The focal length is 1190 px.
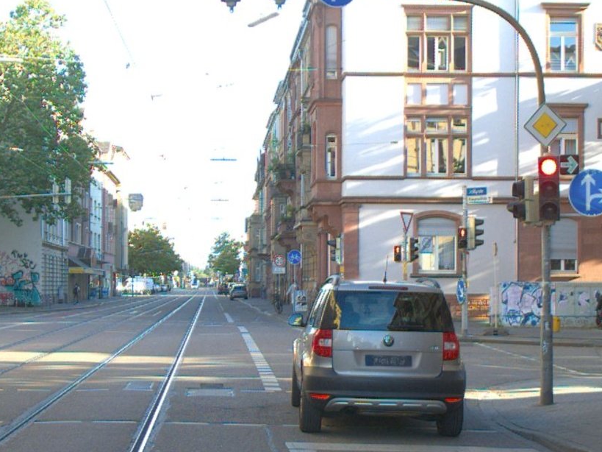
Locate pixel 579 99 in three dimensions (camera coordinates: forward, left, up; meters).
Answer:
(49.48, -11.45, 4.91)

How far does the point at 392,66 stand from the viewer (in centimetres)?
4909

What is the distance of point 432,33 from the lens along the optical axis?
49506 mm

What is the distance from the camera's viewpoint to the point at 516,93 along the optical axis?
49288 mm

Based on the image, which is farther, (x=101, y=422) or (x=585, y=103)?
(x=585, y=103)

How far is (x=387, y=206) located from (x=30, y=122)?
3267 cm

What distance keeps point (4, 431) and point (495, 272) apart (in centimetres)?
3783

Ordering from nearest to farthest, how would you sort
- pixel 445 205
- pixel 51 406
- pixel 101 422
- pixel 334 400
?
pixel 334 400
pixel 101 422
pixel 51 406
pixel 445 205

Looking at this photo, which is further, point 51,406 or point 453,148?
point 453,148

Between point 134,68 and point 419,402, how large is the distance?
3145cm

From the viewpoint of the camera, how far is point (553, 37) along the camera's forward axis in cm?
5530

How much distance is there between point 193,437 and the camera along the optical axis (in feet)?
40.8

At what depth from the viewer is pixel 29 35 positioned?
74801mm

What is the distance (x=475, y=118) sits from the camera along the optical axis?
49.3 meters

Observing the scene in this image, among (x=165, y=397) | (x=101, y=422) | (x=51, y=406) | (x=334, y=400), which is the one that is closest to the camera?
(x=334, y=400)

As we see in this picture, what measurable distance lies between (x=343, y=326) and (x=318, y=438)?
3.87 ft

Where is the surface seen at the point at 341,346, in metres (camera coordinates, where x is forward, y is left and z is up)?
(12.42, -0.43, -1.20)

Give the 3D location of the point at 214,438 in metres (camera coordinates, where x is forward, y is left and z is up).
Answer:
(12.35, 0.91, -2.12)

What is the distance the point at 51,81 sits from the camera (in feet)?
261

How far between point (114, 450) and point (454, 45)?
44.2 metres

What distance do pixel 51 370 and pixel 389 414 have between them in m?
11.0

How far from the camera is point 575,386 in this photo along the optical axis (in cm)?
1818

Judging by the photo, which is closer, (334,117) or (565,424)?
(565,424)
